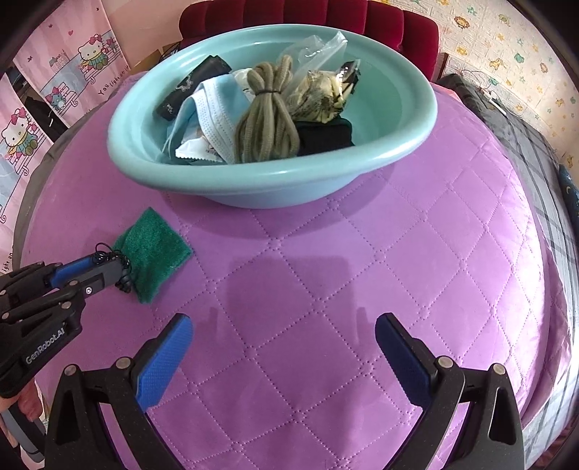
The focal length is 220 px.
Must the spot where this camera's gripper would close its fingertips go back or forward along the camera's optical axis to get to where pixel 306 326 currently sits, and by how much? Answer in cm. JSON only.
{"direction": "forward", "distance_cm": 2.2}

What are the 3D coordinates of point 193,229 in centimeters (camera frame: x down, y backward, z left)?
(-1.9, -18.4, 8.1)

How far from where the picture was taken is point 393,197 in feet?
0.590

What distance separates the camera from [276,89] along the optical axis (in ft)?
0.439

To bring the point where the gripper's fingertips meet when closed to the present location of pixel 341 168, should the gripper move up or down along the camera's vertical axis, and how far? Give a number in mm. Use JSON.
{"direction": "up", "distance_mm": 69}

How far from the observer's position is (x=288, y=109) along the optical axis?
14.3cm

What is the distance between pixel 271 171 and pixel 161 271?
0.445ft

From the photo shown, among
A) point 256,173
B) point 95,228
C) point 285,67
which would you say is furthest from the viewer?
point 95,228

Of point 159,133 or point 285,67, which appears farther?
point 159,133

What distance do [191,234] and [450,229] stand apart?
235 millimetres

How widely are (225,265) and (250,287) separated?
0.028 meters

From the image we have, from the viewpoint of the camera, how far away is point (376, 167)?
8.7 cm

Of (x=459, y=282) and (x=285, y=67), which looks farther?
(x=459, y=282)

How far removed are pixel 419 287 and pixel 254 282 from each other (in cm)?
13.0

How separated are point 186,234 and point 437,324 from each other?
224 mm

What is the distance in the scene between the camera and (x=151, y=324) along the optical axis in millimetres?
158

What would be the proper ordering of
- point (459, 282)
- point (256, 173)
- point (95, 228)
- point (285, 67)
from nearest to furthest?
point (256, 173) → point (285, 67) → point (459, 282) → point (95, 228)

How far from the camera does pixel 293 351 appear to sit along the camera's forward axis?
0.480ft

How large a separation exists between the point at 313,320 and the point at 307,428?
86 millimetres

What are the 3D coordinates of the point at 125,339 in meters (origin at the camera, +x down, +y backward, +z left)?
(0.082, -0.153, 0.147)

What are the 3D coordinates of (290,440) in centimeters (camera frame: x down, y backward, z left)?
(14.3, -12.2, -0.4)

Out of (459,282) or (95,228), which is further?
(95,228)

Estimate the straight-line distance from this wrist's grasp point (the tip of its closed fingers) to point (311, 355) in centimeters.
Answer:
4.4

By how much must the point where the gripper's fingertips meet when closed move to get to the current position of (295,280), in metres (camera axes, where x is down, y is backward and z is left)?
(-0.015, -0.035, -0.006)

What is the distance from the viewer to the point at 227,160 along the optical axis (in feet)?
0.559

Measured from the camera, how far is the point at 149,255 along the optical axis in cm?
16.9

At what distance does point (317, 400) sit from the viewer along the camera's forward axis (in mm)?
132
